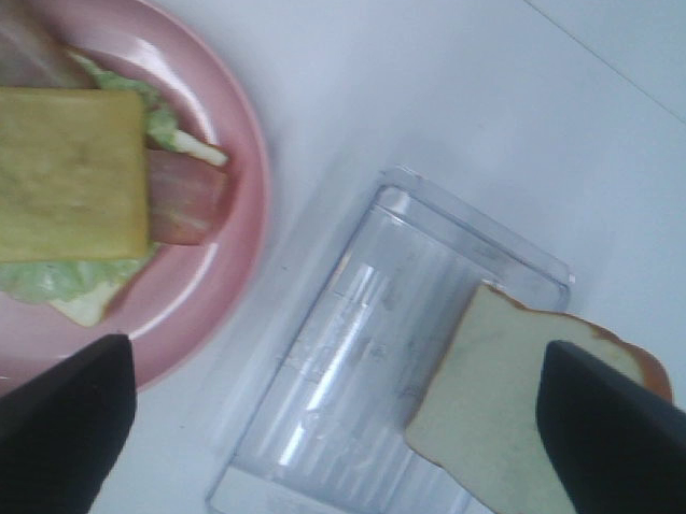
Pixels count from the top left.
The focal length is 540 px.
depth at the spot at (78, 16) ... 26 centimetres
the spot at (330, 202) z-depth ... 31 centimetres
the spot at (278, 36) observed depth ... 30 centimetres
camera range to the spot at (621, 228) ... 37 centimetres
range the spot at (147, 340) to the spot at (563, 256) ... 27 centimetres
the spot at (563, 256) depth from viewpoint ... 36 centimetres
